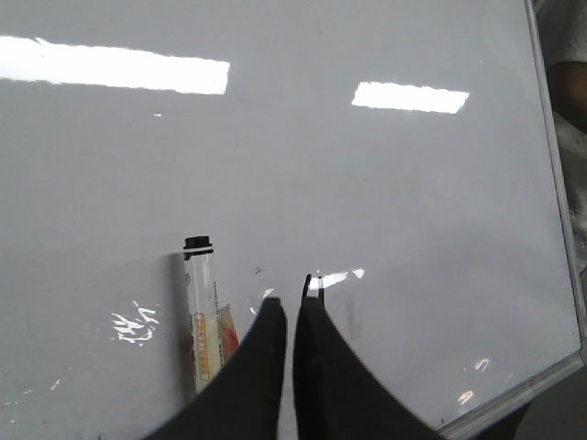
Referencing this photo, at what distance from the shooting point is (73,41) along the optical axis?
0.237 meters

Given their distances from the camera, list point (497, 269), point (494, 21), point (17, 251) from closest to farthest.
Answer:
point (17, 251), point (497, 269), point (494, 21)

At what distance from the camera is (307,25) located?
32.9 cm

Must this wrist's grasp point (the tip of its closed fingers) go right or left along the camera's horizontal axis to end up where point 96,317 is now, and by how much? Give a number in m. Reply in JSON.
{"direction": "left", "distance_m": 0.099}

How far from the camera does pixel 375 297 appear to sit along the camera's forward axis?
1.120 ft

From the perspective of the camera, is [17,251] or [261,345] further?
[17,251]

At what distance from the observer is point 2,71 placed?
0.217m

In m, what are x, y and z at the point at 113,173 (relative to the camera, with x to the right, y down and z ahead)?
(-0.096, -0.015, 0.241)

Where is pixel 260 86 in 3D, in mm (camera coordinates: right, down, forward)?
(-22, -76, 300)

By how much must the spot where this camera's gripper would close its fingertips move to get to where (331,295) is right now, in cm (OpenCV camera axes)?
(2.7, 3.3, 20.1)

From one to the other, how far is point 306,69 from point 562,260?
0.406 meters

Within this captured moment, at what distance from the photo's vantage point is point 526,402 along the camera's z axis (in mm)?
443

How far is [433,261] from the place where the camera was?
38.5 centimetres

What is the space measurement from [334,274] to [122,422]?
157 mm

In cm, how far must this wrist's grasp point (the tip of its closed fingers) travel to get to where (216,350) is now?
13.9

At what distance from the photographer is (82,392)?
0.726 feet

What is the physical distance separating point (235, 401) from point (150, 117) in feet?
0.703

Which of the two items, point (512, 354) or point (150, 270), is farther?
point (512, 354)

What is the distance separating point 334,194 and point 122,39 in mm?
168

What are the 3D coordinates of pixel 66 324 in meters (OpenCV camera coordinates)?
(-0.110, 0.059, 0.221)

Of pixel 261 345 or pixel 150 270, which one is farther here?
pixel 150 270

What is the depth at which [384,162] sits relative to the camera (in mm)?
361

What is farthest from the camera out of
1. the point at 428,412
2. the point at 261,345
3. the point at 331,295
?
the point at 428,412

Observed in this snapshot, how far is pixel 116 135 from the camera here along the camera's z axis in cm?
24.4

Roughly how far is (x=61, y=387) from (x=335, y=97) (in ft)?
0.815

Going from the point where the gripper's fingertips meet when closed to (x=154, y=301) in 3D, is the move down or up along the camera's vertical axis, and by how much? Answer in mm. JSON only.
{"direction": "down", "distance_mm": 21}

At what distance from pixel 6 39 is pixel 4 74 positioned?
18mm
